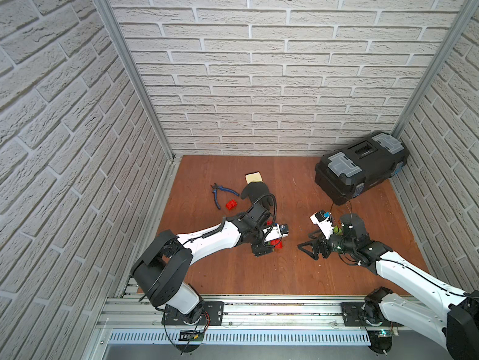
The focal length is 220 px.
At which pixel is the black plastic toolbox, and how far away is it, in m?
(344, 173), 0.927 m
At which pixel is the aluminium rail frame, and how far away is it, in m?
(249, 322), 0.745 m
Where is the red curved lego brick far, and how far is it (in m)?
(232, 204), 1.018 m
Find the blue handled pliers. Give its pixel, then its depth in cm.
(215, 187), 107.5 cm
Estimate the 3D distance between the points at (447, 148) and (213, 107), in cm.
97.1
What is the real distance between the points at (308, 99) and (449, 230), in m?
0.759
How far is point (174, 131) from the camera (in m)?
1.145
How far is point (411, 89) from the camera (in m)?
0.970
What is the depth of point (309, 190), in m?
1.099
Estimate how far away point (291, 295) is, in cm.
82.3
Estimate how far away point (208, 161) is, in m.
1.210
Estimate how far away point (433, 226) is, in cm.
89.3
